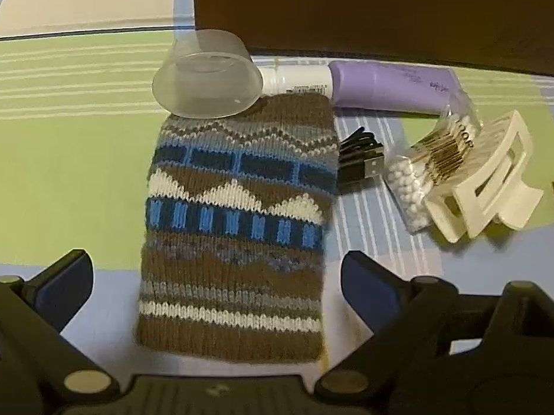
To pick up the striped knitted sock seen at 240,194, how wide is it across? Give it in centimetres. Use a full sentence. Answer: In reality, the striped knitted sock seen at 240,194 is 8.4 centimetres wide.
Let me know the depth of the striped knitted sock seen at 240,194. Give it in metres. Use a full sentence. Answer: The striped knitted sock seen at 240,194 sits 0.201 metres from the camera.
